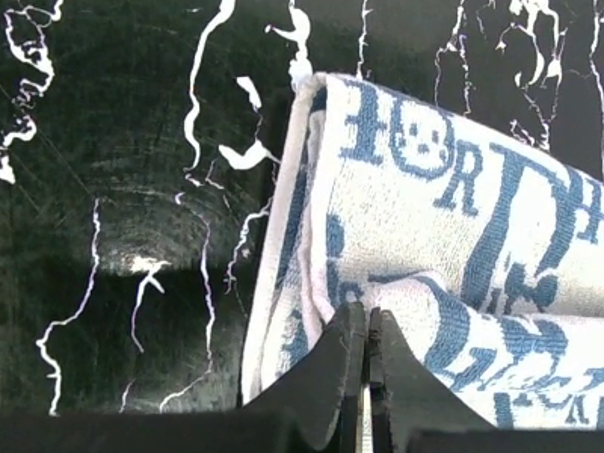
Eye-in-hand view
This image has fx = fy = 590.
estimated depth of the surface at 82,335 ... 17.3 cm.
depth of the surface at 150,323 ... 18.1 cm.
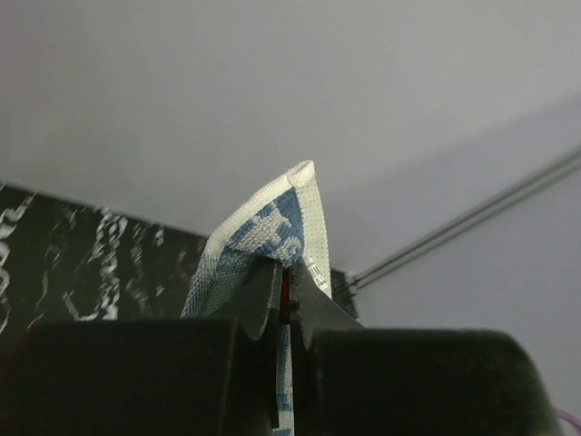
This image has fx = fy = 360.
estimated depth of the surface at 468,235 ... 79.3 cm.
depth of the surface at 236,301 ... 9.3 cm.
